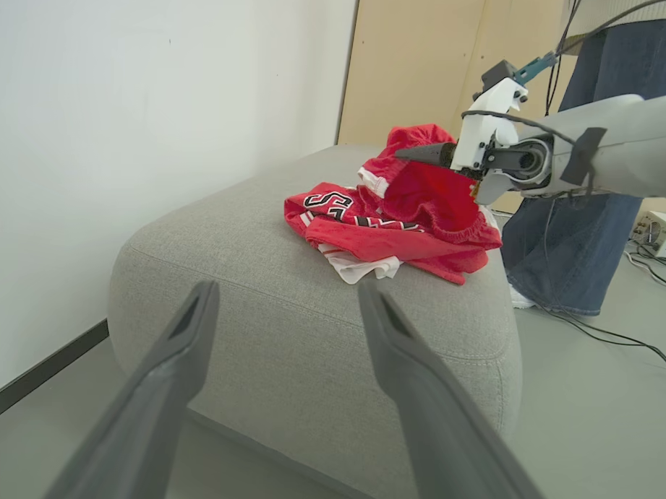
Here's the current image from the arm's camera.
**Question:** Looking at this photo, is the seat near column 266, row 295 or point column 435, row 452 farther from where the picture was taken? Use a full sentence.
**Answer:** Of the seat near column 266, row 295 and point column 435, row 452, the more remote from the camera is the seat near column 266, row 295.

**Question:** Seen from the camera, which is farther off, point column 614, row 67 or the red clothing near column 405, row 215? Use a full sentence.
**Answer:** In this photo, of point column 614, row 67 and the red clothing near column 405, row 215, the more distant one is point column 614, row 67.

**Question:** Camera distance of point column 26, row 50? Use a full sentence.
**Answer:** From where the picture was taken, point column 26, row 50 is about 0.44 m away.

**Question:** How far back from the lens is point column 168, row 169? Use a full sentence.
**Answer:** From the lens, point column 168, row 169 is about 0.79 m away.

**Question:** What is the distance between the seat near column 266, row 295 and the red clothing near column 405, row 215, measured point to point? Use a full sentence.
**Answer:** The distance from the seat near column 266, row 295 to the red clothing near column 405, row 215 is 0.20 m.

